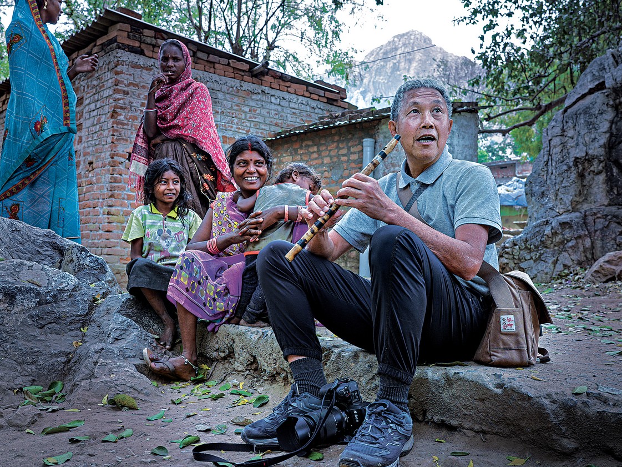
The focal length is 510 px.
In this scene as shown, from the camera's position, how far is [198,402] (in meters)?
2.47

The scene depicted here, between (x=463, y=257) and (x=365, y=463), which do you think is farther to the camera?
(x=463, y=257)

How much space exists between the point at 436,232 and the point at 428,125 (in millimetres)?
495

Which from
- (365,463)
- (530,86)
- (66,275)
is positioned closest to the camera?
(365,463)

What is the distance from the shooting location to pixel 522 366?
1.81 meters

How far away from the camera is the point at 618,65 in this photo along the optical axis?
671 cm

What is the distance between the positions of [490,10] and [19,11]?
22.2 feet

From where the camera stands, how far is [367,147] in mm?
7155

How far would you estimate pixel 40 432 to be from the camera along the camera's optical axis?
210 centimetres

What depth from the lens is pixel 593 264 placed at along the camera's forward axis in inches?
235

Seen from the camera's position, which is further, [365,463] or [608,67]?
[608,67]

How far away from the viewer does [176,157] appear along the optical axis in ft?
13.1

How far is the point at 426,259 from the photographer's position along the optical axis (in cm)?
167

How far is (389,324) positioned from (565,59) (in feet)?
30.3

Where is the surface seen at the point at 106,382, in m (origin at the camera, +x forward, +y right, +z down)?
(2.49, -0.97, 0.71)

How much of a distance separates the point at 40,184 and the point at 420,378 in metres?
3.53

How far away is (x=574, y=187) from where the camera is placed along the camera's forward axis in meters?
6.83

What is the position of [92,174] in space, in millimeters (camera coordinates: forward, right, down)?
(6498, -2719, -746)

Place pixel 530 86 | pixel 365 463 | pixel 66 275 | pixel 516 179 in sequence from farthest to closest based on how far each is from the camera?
pixel 516 179 > pixel 530 86 > pixel 66 275 > pixel 365 463

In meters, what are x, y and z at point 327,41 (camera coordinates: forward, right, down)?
(15.12, 0.49, -5.74)

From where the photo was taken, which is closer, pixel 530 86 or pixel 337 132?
pixel 337 132

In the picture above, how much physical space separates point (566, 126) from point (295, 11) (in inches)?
389

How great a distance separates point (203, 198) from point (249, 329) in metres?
1.62
